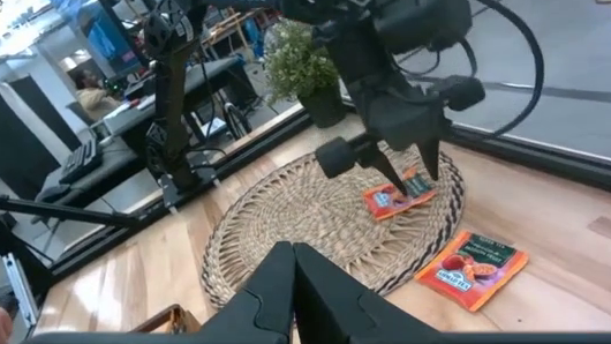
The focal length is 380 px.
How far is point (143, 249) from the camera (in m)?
0.71
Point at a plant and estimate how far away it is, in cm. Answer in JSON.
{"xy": [299, 66], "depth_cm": 66.2}
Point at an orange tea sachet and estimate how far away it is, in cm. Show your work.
Position in the image: (476, 263)
Endpoints: (449, 242), (495, 291)
Span in the image = √((495 − 449)² + (291 − 242)²) = 67 px
Physical span ≈ 6.5 cm
Depth = focal length × physical span / span in the image = 380 × 6.5 / 67 = 36.9 cm
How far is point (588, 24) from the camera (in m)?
2.57
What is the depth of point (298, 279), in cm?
8.8
